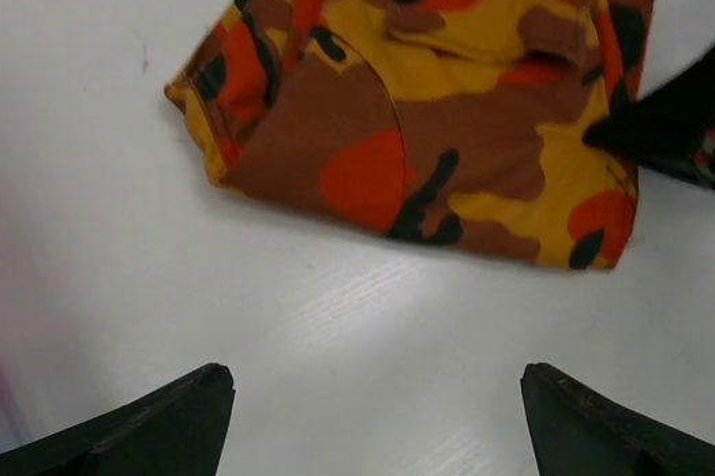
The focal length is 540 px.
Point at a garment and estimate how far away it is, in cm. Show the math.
Pixel: (419, 112)
Endpoints: (169, 83), (591, 123)
Size in the image = sqrt((591 - 169)**2 + (123 - 83)**2) = 424 px
Real size ~ 26.6 cm
Depth = focal length * real size / size in the image = 540 * 26.6 / 424 = 33.9 cm
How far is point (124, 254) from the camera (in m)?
0.303
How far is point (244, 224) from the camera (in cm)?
32.2
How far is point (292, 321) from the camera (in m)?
0.320
